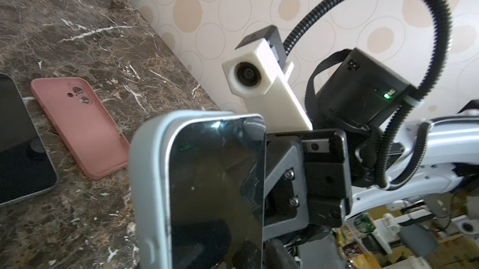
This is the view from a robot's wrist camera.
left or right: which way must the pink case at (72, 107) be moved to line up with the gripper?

Right

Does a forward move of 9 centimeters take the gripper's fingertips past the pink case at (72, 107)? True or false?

False

